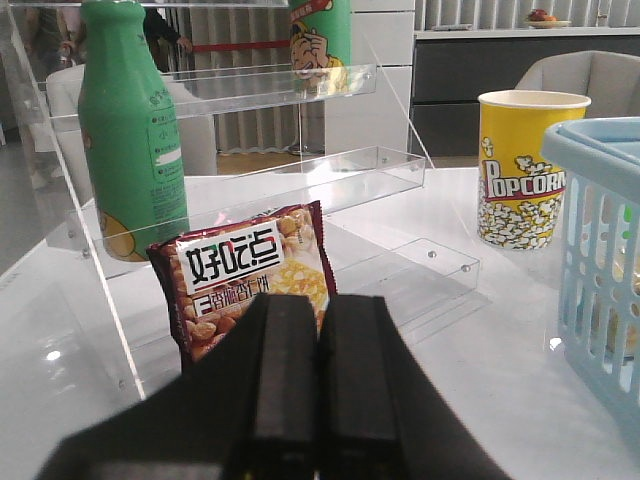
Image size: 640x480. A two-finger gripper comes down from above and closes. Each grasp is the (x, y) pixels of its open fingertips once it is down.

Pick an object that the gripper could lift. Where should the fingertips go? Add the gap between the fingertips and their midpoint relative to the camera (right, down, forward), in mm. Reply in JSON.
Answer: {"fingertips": [[454, 281], [481, 275]], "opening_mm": 34, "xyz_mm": [158, 64, 525]}

